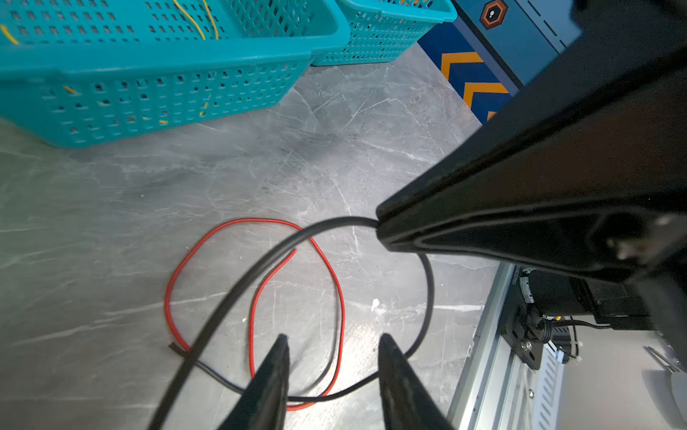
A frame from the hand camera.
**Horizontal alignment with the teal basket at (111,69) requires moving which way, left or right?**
It's left for the teal basket at (111,69).

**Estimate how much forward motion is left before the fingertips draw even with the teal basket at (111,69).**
I'd say 6.2 cm.

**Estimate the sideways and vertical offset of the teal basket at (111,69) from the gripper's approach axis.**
You'd move 10.2 cm to the left and 9.3 cm up.

